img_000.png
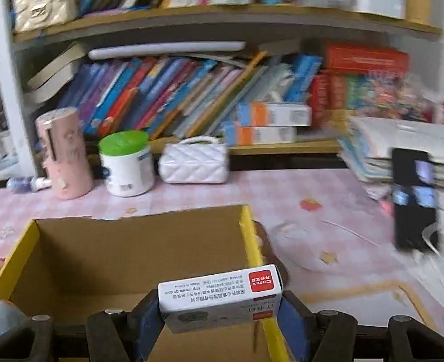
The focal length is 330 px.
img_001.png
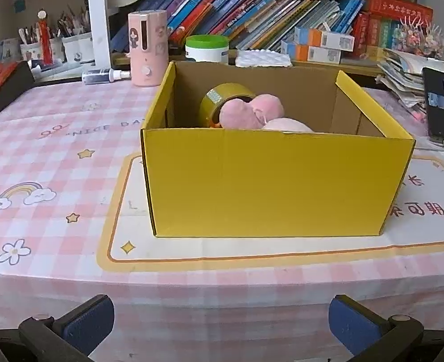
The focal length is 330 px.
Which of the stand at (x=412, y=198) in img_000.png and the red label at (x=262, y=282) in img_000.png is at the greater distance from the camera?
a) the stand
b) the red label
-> a
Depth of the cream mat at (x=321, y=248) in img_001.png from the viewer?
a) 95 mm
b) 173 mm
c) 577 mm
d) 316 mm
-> d
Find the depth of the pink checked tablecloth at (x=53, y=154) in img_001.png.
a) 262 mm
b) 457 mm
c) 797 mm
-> b
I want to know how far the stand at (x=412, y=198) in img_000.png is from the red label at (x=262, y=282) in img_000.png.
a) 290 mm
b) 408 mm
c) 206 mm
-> b
